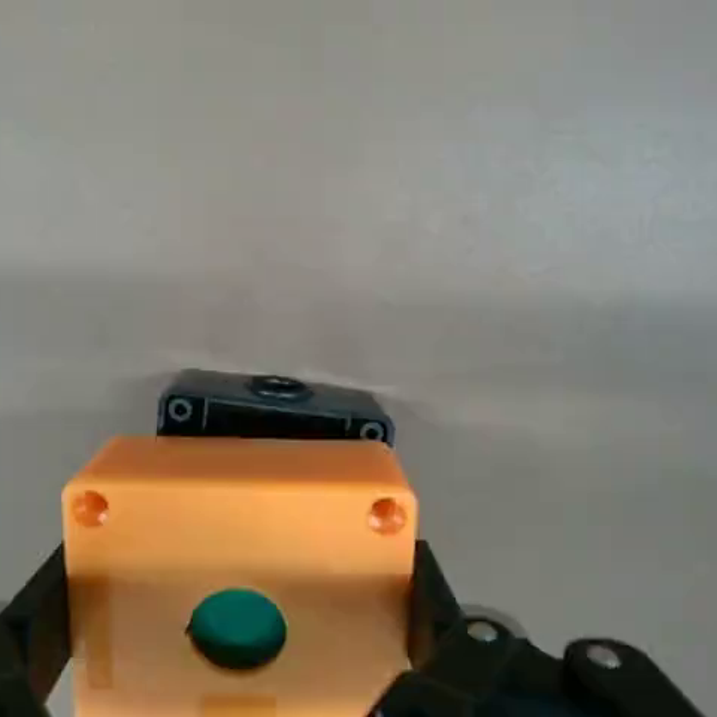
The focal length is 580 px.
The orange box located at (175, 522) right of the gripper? no
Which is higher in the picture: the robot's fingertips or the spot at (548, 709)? the robot's fingertips
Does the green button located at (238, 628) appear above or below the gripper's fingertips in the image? below
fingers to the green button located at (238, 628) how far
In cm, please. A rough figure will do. 3 centimeters
